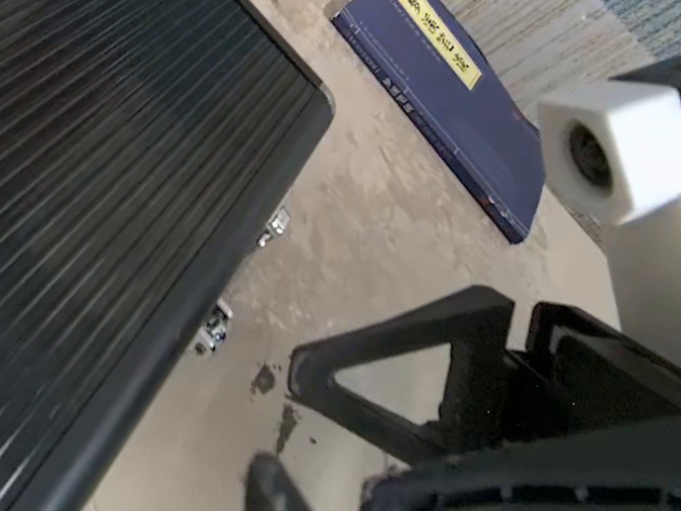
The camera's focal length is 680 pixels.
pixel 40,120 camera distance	0.223 metres
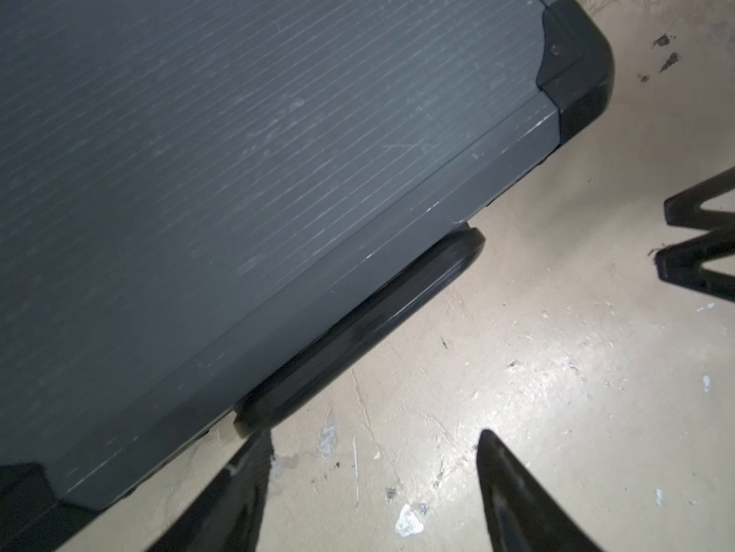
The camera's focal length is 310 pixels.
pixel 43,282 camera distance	0.111 metres
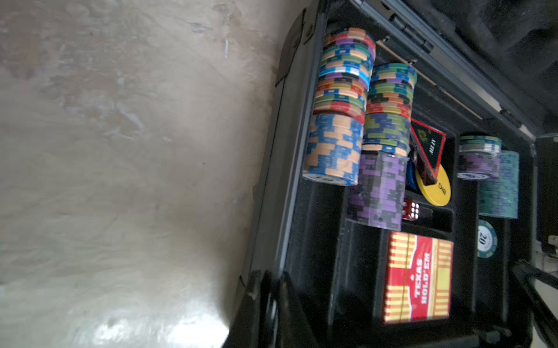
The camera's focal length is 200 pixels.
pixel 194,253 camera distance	0.118 metres
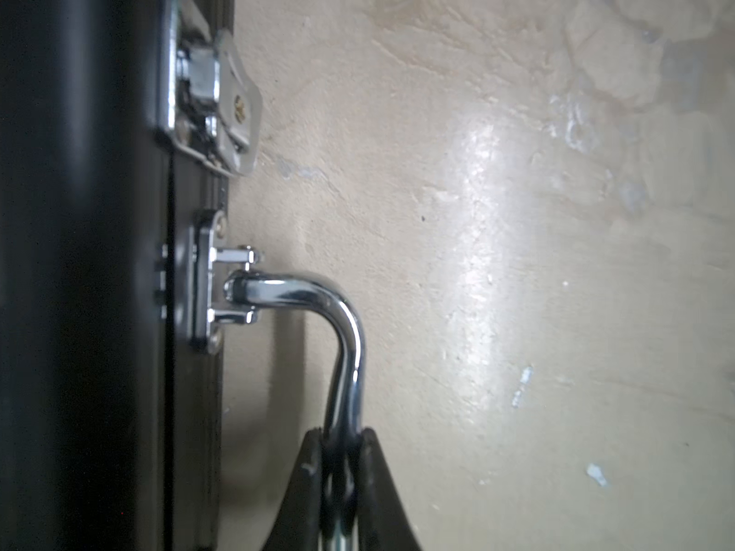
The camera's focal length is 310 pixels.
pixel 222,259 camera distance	0.077 metres
